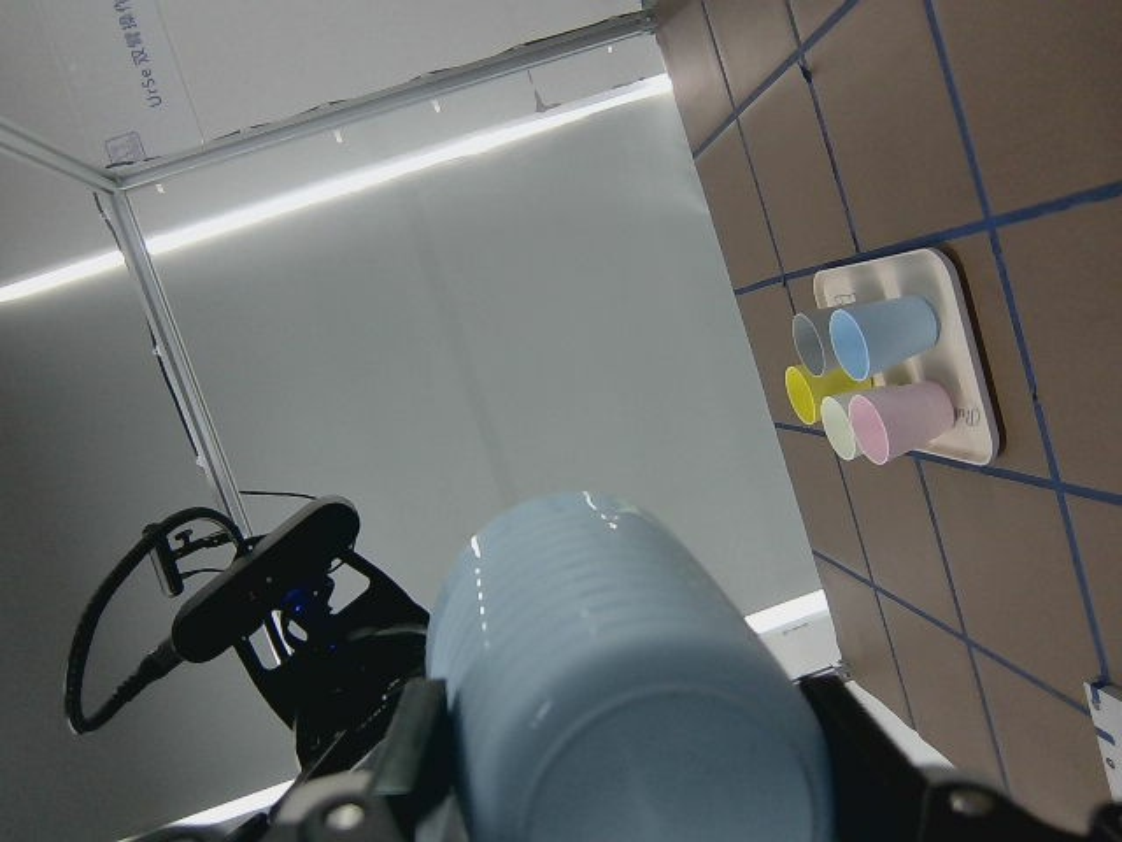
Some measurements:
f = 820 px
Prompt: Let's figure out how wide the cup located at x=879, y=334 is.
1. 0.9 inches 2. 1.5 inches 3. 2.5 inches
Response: 3

